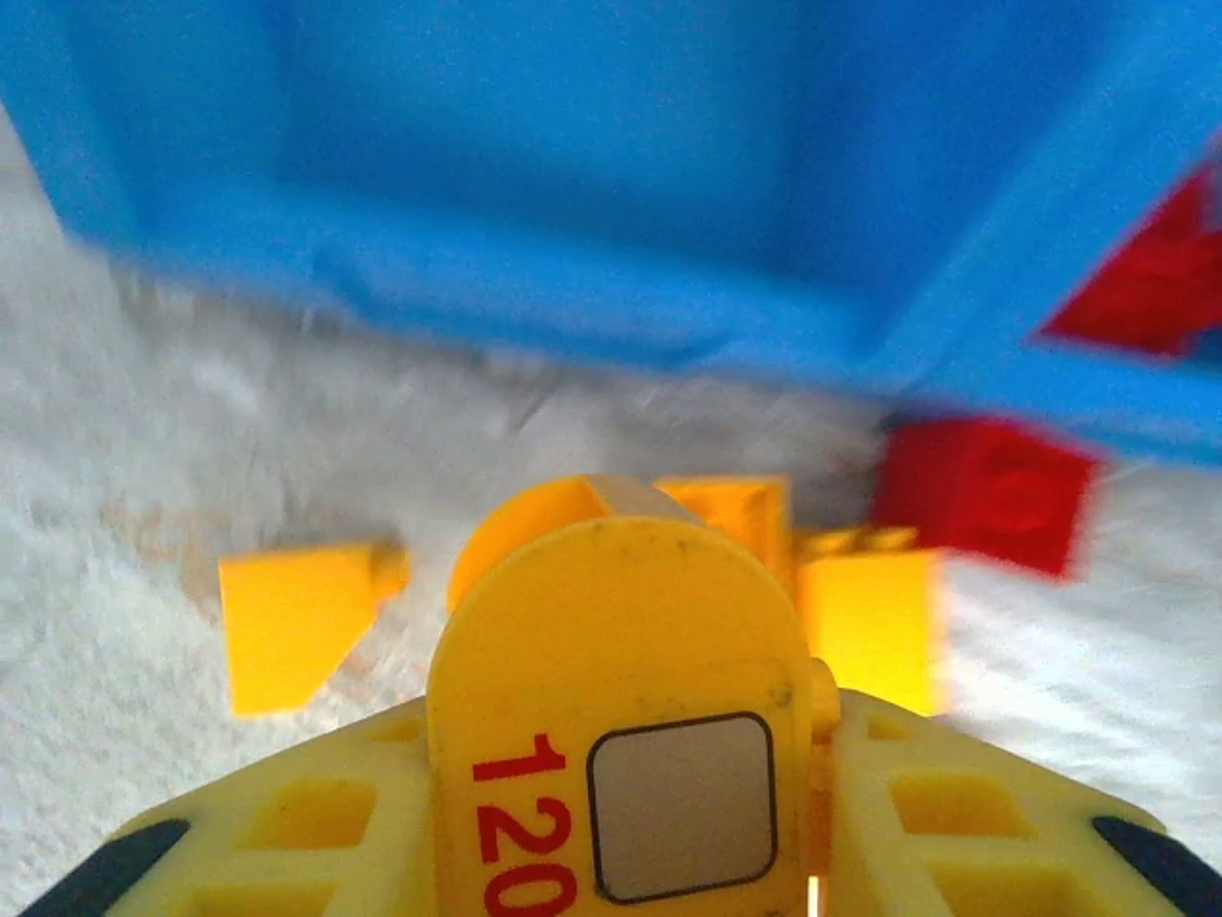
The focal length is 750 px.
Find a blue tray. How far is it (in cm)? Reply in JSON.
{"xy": [854, 195], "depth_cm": 17.4}
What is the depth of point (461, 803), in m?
0.070
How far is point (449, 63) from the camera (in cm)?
18.4
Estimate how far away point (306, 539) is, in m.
0.178
